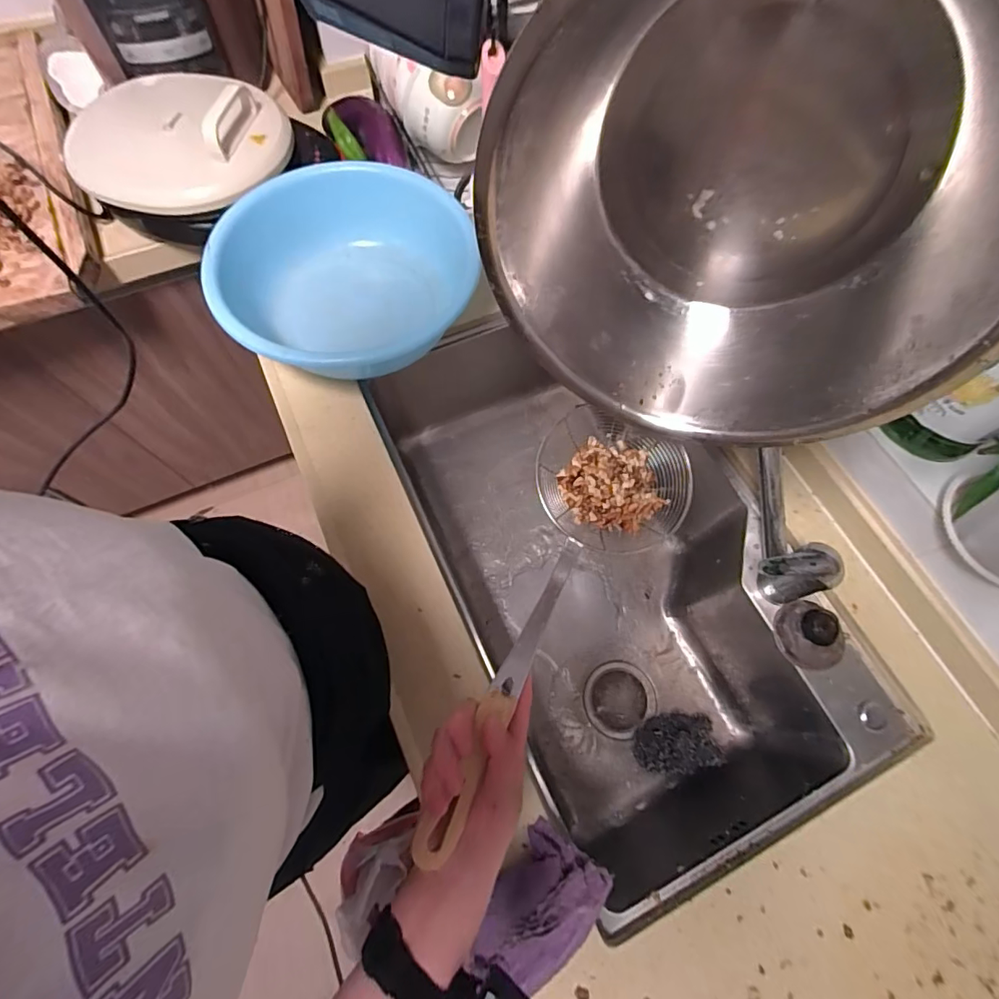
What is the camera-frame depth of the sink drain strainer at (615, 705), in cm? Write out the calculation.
Edge pixels: (620, 660), (620, 740)
Actual span across the line of sight ≈ 12.3 cm
Span in pixels = 740 − 660 = 80 px
Focal length ≈ 500 px
Distance from the camera = focal length × actual span ÷ span in pixels = 500 × 12.3 ÷ 80 = 76.9 cm
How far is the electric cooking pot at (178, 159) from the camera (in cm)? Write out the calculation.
Edge pixels: (63, 153), (292, 153)
Actual span across the line of sight ≈ 34.9 cm
Span in pixels = 292 − 63 = 229 px
Distance from the camera = focal length × actual span ÷ span in pixels = 500 × 34.9 ÷ 229 = 76.2 cm
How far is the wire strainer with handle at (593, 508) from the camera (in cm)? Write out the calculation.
Edge pixels: (585, 406), (434, 870)
Actual span across the line of sight ≈ 41.3 cm
Span in pixels = √((585 − 434)² + (870 − 406)²) = 488 px
Distance from the camera = focal length × actual span ÷ span in pixels = 500 × 41.3 ÷ 488 = 42.3 cm
